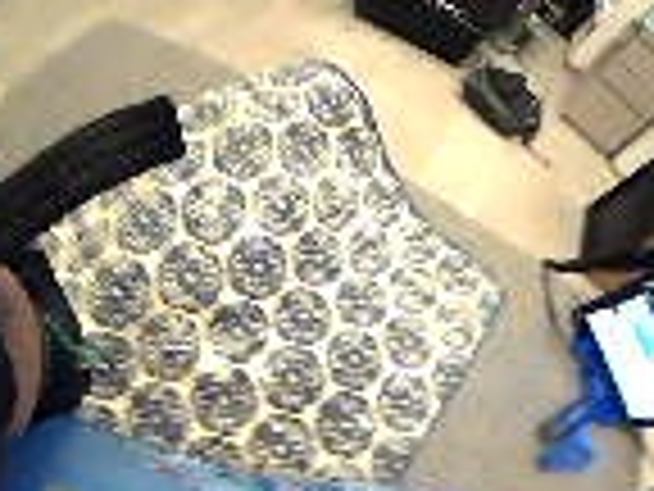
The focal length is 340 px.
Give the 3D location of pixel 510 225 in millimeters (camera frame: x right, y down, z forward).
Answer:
(592, -85, 1025)

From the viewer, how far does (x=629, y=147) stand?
131.8 cm

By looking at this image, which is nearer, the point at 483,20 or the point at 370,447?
the point at 370,447

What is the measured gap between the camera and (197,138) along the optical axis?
217 millimetres

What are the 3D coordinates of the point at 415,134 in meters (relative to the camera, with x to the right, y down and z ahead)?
(0.283, -0.391, 1.153)

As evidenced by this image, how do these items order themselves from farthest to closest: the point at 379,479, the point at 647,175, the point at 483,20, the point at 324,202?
the point at 483,20, the point at 647,175, the point at 324,202, the point at 379,479

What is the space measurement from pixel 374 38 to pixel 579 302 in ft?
4.928

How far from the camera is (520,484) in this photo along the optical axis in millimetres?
182

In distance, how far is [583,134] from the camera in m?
1.470

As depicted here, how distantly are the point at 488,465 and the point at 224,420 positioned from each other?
0.177m

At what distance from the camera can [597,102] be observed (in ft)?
4.319

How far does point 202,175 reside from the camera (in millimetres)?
211

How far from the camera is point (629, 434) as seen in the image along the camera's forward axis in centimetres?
20.2

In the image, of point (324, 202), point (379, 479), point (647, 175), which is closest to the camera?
point (379, 479)

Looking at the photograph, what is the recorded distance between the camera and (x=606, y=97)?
1.269 metres

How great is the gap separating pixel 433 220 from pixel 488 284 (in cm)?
7.3

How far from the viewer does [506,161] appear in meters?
1.184

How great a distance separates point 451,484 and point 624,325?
0.638 ft

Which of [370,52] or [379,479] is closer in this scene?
[379,479]

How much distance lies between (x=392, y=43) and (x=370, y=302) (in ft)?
5.060

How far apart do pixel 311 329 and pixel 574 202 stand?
139.9cm

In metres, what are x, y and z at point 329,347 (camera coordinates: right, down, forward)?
(-0.001, 0.063, 0.211)

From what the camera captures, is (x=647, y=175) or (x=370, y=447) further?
(x=647, y=175)
